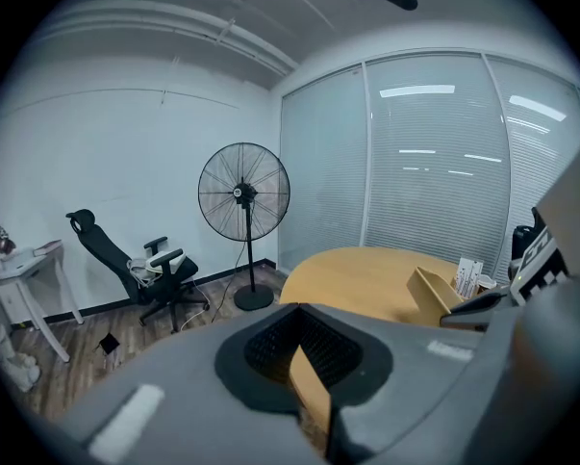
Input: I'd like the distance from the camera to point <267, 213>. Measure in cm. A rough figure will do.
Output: Around 116 cm.
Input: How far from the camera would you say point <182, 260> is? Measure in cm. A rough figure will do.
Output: Around 106 cm.
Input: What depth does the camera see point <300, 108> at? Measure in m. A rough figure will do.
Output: Around 1.28 m.
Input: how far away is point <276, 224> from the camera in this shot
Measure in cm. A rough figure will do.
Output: Around 117 cm.
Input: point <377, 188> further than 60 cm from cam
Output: Yes.
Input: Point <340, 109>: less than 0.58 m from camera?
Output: No.
